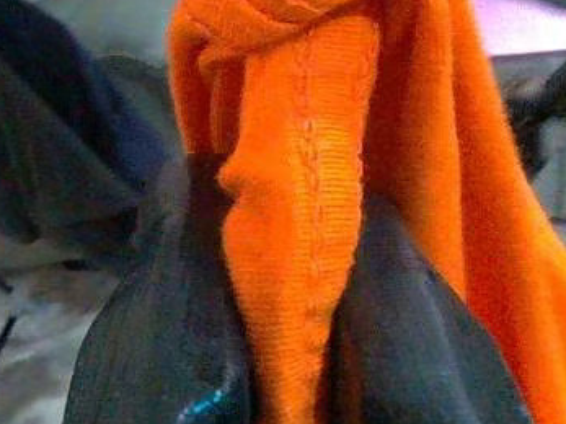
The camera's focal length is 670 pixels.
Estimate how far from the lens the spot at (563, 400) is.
105 millimeters, roughly.
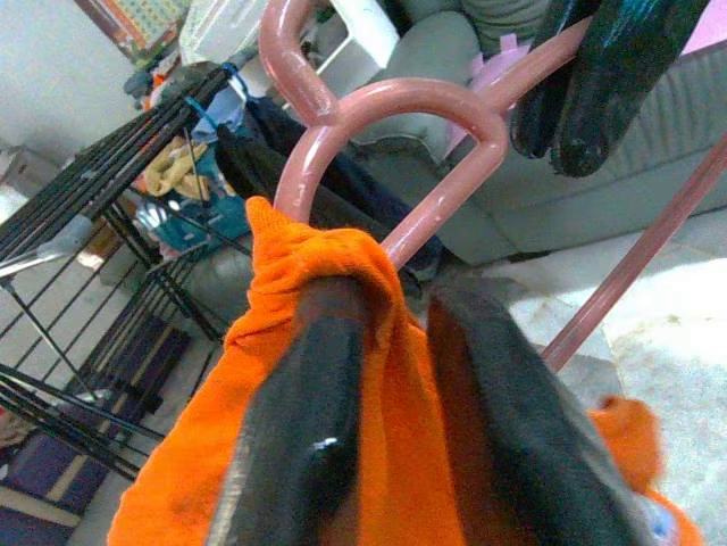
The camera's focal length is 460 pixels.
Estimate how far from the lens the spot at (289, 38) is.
104 millimeters, roughly.
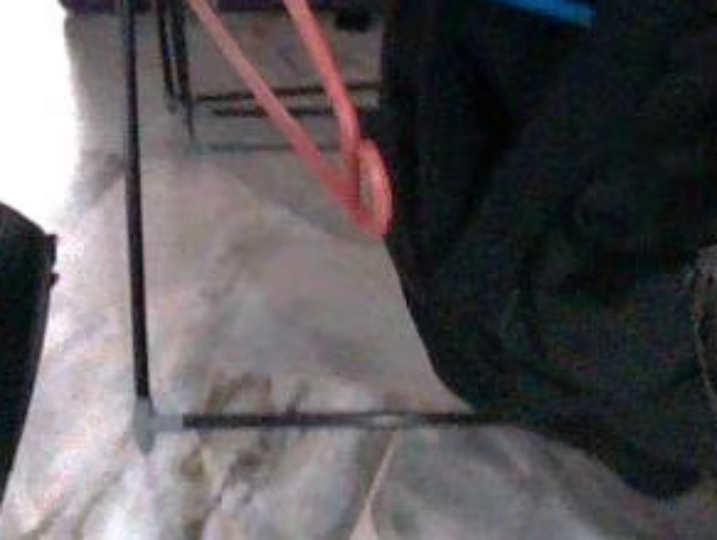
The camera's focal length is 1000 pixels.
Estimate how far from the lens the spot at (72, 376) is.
1250 millimeters, roughly.
